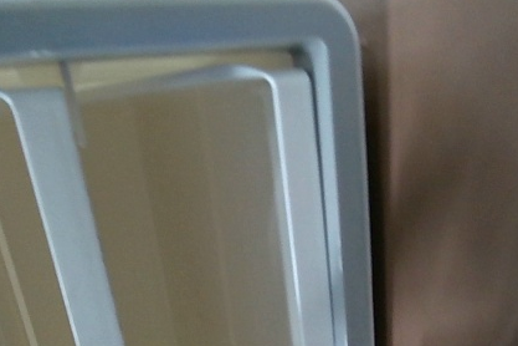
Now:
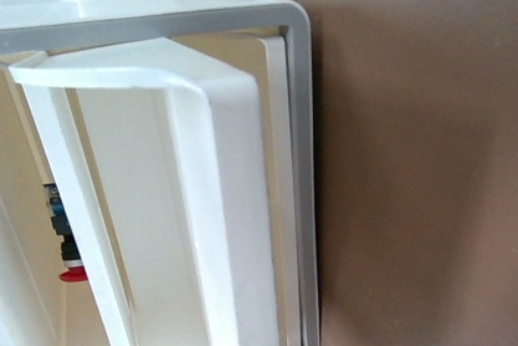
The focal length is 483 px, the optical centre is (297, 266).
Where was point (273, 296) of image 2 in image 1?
moved
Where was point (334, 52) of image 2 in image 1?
[421, 87]
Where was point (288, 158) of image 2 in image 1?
[327, 304]
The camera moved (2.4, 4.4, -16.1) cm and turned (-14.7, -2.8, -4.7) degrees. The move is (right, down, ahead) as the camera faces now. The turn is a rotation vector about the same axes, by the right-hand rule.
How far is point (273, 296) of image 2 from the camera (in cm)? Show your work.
Match in image 1: it moved, so can't triangulate
Estimated depth ~ 13.1 cm
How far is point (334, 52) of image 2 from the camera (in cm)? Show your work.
Match in image 1: (421, 87)
Lens distortion: small
Without the rotation = (421, 87) rotated by (14.7, 2.8, 4.7) degrees = (489, -63)
Disparity in x = 489 - 334 = 155 px
Pixels from centre = 489 - 297 = 192 px
Depth = (focal length * move right - pixels from centre * move ahead) / disparity = (483 * 2.4 - 192 * (-16.1)) / 155 = (1159.2 - (-3091.2)) / 155 = 4250.4 / 155 = 27.4 cm
